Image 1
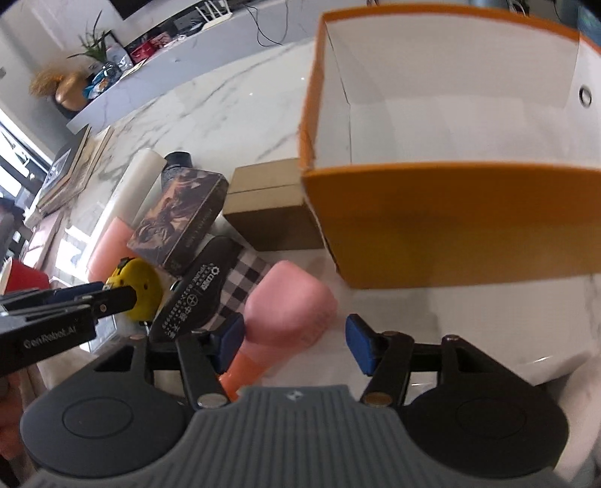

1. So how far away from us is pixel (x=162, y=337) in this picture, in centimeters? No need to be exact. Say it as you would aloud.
eighteen centimetres
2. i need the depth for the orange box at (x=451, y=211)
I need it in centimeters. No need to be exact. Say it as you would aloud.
ten centimetres
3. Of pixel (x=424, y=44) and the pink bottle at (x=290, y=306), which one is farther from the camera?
pixel (x=424, y=44)
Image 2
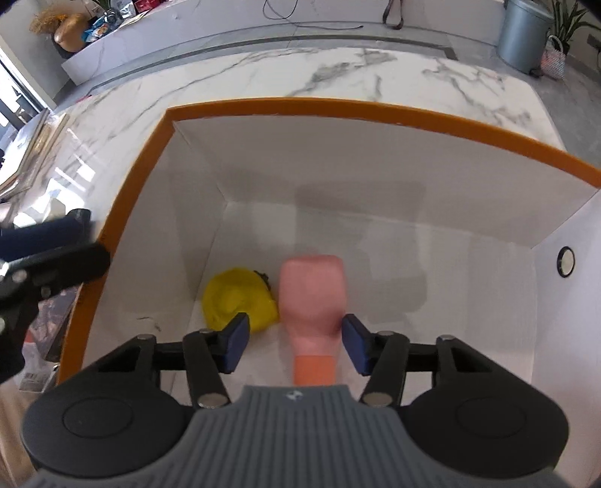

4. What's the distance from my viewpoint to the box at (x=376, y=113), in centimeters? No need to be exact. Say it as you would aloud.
twelve centimetres
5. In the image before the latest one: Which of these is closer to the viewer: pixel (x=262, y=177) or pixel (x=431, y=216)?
pixel (x=431, y=216)
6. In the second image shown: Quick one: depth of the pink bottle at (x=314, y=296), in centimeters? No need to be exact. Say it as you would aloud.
fifteen centimetres
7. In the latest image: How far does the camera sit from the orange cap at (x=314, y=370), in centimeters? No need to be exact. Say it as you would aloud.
fourteen centimetres
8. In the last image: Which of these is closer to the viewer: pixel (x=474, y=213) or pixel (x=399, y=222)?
pixel (x=474, y=213)
